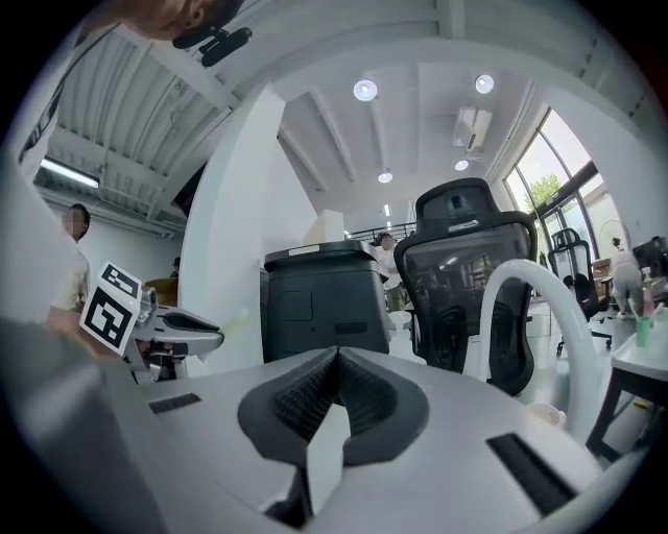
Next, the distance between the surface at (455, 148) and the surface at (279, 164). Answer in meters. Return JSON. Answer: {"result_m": 6.188}
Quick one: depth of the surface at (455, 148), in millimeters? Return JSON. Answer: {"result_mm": 4117}
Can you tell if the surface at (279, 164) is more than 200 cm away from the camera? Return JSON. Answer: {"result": true}
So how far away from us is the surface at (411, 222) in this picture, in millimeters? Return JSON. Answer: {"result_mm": 6209}
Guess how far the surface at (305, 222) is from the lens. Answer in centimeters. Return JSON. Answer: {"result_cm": 303.3}
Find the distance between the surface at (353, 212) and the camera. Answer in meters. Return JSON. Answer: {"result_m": 6.987}
